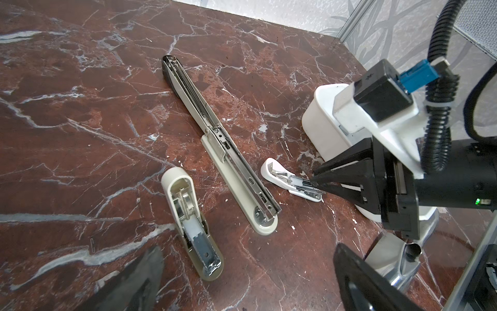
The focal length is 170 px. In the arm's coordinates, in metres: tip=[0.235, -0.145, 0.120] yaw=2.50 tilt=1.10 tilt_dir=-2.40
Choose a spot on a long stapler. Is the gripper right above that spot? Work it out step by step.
Long stapler: pixel (236, 177)
Spot straight below the gripper: (212, 268)
Error right in the image ≈ 0.025 m
Error up in the image ≈ 0.097 m
Image right, in the arm's axes = (cos(yaw), sin(yaw)) = (cos(2.50), sin(2.50)) = (-0.801, 0.598)
Image up, in the arm's axes = (-sin(yaw), cos(yaw)) = (-0.598, -0.801)
Move = error right × image right + error up × image up = 0.025 × (-0.801, 0.598) + 0.097 × (-0.598, -0.801) = (-0.078, -0.063) m
New position = tip + move = (0.235, -0.145) + (-0.078, -0.063) = (0.157, -0.208) m
Length of the move = √((-0.078)² + (-0.063)²) = 0.100 m
Lined up (within 0.02 m)? 0.100 ≥ 0.02, so no
